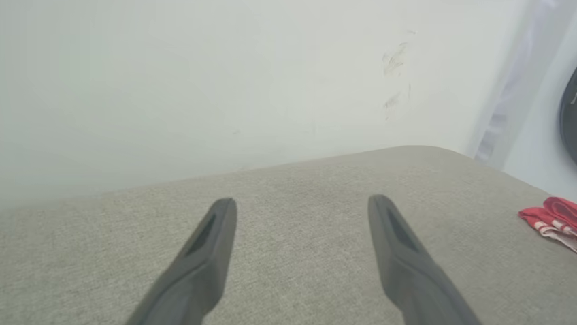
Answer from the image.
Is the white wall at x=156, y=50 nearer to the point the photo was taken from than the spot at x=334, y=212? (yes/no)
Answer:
No.
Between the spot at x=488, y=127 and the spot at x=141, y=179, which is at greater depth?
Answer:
The spot at x=488, y=127.
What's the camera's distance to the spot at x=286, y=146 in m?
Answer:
0.633 m.
